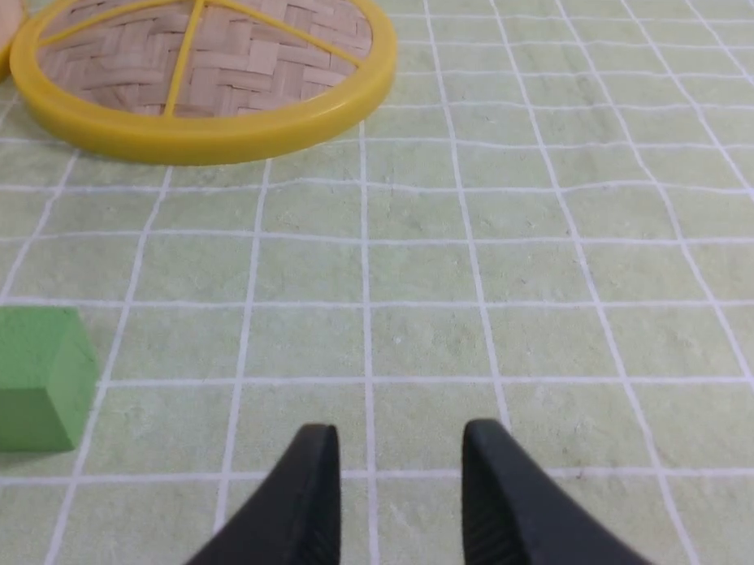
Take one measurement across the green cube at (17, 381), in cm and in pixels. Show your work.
True size ≈ 5.0 cm
Edges: (17, 305), (17, 452)
Size in the image = 452 − 305 = 147 px
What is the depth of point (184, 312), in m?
0.309
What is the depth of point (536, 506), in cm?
8.7
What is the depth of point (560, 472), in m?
0.249
